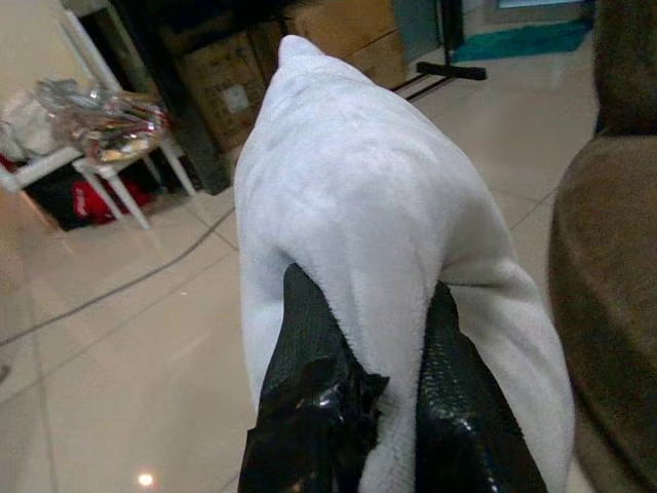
Going straight from the pillow at (390, 206) to the point at (98, 151) covers 1.378m.
The range from the camera to the pillow at (390, 206) is 0.063m.
In the real scene, the point at (457, 282) and the point at (28, 129) are separated by 1.749m, point to point.
Measured from the camera, the point at (429, 227) is 0.065m away.
As for the point at (636, 263) and the point at (527, 376), the farther away is the point at (636, 263).
From the viewpoint of this photo, the point at (457, 282) is 0.114m away.
